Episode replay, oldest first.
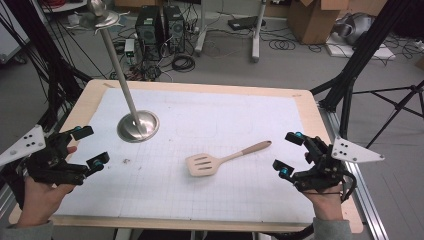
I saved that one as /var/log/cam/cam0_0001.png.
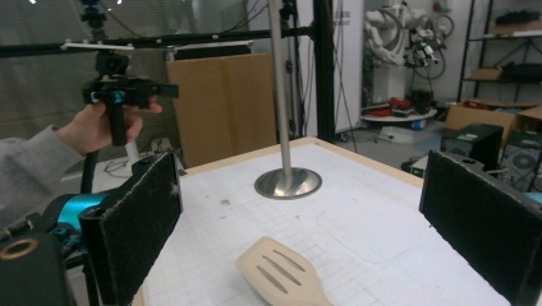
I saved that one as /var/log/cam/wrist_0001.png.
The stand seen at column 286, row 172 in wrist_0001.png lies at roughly 60 cm from the camera.
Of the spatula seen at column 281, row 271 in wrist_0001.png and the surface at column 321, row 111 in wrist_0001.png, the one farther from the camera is the surface at column 321, row 111 in wrist_0001.png.
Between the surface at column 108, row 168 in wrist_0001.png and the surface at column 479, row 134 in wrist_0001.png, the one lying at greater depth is the surface at column 108, row 168 in wrist_0001.png.
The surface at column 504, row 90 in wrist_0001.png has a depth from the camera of 291 cm.
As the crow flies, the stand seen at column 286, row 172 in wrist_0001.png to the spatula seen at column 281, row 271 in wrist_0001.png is 28 cm.
